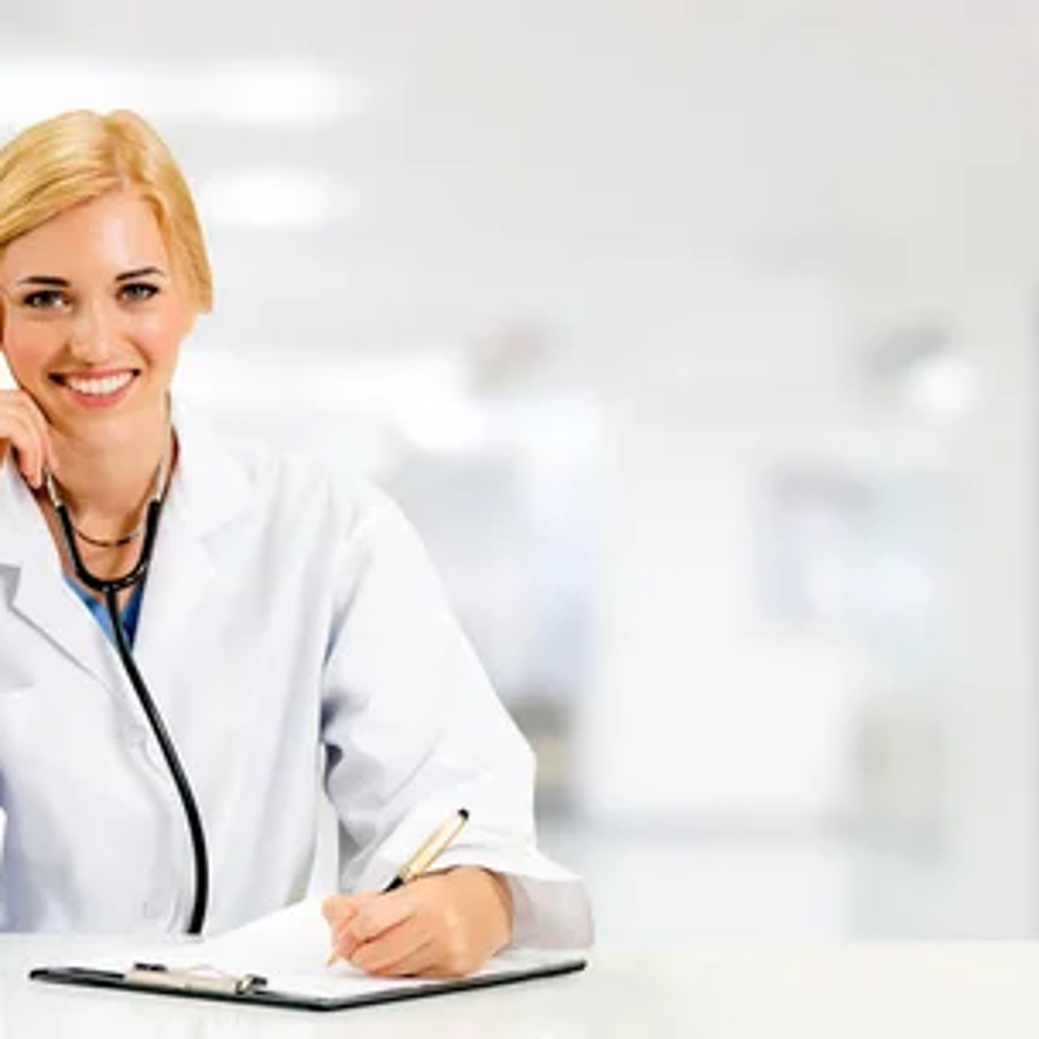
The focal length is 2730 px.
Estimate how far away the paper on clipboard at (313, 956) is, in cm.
203.5
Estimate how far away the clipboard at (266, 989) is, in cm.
191.6
